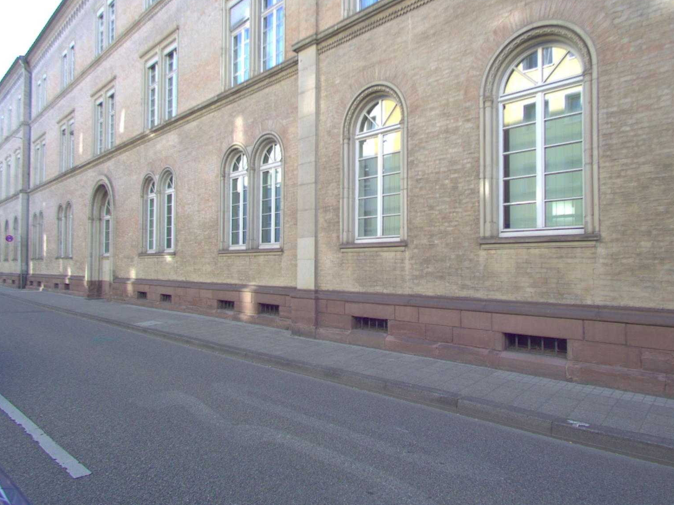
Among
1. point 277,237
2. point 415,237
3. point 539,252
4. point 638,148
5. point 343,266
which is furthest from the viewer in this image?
point 277,237

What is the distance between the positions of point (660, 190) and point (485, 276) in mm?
2311

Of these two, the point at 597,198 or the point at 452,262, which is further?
the point at 452,262

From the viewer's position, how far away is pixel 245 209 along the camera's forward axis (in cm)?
1185

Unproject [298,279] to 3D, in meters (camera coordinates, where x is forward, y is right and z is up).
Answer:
(9.74, -0.84, -0.57)

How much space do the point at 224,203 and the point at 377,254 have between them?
19.2ft

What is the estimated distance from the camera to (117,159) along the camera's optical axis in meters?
17.5

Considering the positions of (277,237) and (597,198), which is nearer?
(597,198)

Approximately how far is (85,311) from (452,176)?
13.3 m

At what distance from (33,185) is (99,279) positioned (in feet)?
40.2

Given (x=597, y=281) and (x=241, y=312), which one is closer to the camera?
(x=597, y=281)

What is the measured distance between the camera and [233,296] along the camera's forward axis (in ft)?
37.2

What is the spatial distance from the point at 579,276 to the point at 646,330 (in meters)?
0.91

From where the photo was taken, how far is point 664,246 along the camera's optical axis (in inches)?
195

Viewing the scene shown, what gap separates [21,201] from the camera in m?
27.5

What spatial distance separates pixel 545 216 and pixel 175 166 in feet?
37.5

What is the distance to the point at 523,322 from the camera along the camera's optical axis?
5.92 meters

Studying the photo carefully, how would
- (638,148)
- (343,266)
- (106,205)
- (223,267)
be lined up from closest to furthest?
(638,148), (343,266), (223,267), (106,205)

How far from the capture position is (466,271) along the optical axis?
662cm

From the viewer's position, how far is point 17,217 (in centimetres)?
2857

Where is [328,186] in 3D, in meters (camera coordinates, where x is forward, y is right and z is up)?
(8.70, -0.16, 1.26)

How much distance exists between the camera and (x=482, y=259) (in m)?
6.42

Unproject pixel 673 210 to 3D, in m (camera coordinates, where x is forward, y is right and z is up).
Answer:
(4.88, 3.73, 0.45)
